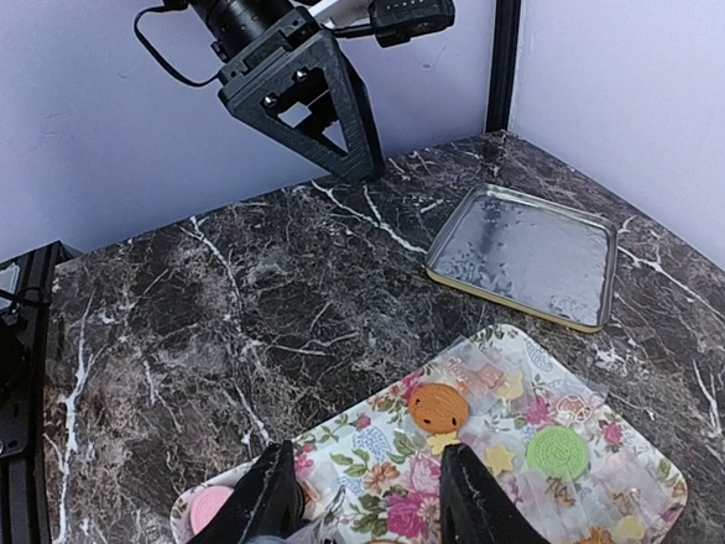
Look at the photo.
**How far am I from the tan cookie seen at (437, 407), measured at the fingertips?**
The fingertips are 20.2 centimetres from the tan cookie seen at (437, 407).

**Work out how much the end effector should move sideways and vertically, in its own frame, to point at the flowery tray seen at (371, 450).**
Aligning the claw with the flowery tray seen at (371, 450) in gripper coordinates takes 0.2 centimetres right and 15.1 centimetres down.

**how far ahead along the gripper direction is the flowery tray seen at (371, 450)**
The flowery tray seen at (371, 450): 11.8 centimetres.

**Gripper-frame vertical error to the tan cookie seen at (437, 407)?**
The up/down move of the end effector in its own frame that lines it up with the tan cookie seen at (437, 407) is 13.4 centimetres down.

